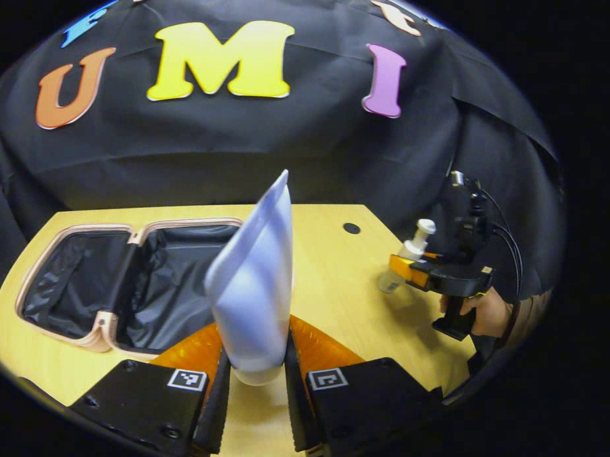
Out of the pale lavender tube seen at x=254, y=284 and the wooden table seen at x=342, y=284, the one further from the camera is the wooden table.
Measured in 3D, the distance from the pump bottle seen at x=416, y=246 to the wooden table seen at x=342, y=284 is 17 cm.
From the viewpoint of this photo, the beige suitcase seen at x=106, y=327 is 15 cm away.
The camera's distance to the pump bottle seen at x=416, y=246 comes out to 36 cm.
